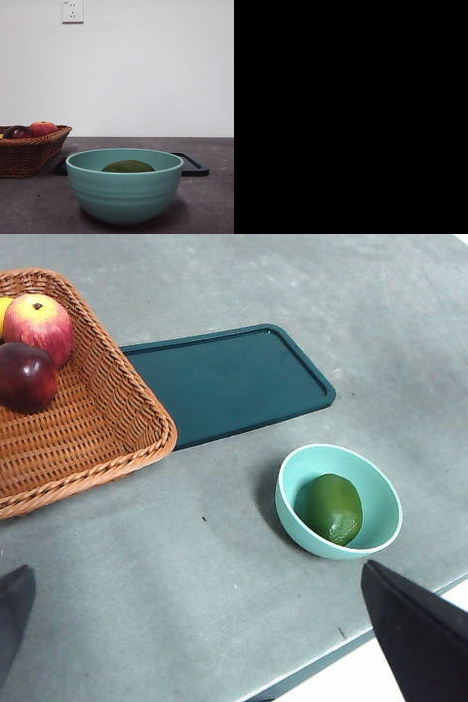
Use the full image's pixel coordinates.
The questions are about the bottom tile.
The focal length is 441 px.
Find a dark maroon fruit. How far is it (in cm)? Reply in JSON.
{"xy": [22, 375], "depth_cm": 40.5}
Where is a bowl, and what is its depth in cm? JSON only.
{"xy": [380, 531], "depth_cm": 41.7}
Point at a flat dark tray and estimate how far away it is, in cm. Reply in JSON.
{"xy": [227, 380], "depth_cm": 55.1}
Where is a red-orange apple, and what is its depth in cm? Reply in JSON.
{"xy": [38, 324], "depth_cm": 43.0}
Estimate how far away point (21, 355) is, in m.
0.41
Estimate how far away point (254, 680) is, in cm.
35.2
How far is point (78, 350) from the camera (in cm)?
48.1
